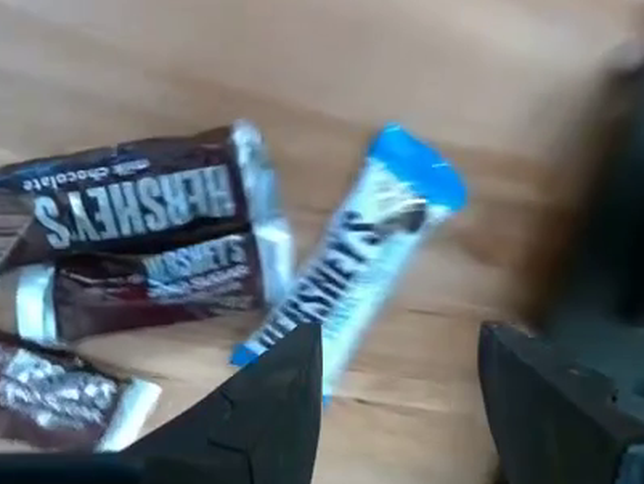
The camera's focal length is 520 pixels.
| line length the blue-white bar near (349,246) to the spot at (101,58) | 90 millimeters |
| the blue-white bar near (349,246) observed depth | 173 millimeters |
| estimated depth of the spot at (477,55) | 166 millimeters |
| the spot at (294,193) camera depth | 166 millimeters |
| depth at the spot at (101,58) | 146 millimeters |
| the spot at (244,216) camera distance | 153 millimeters |
